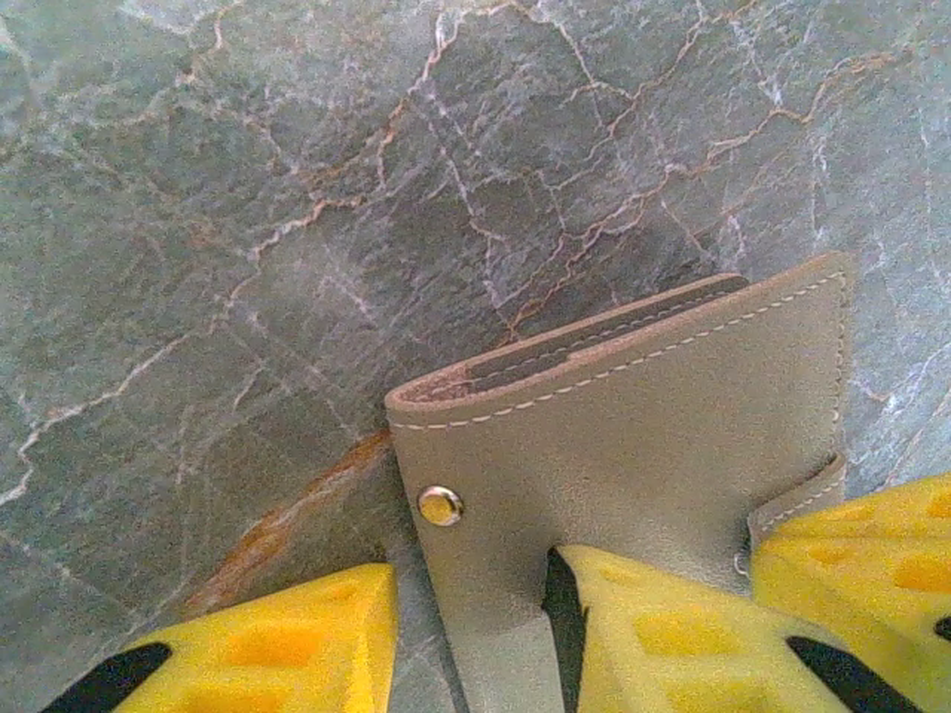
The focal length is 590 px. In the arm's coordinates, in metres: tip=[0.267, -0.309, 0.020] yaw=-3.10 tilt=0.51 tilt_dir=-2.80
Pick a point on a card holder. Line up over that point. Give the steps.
Card holder: at (629, 431)
Spot straight below the gripper: (475, 574)
Gap right in the picture ≈ 0.023 m
Gap up in the picture ≈ 0.023 m
Picture right, in the arm's axes = (cos(yaw), sin(yaw)) = (cos(-3.10), sin(-3.10)) = (-0.999, -0.042)
Picture up, in the arm's axes = (-sin(yaw), cos(yaw)) = (0.042, -0.999)
Move = gap right × picture right + gap up × picture up = 0.023 × (-0.999, -0.042) + 0.023 × (0.042, -0.999) = (-0.022, -0.024) m
Target = tip + move = (0.267, -0.309) + (-0.022, -0.024) = (0.245, -0.333) m
Length of the move = √((-0.022)² + (-0.024)²) = 0.033 m
Lined up to begin with (within 0.02 m)? 0.033 ≥ 0.02, so no
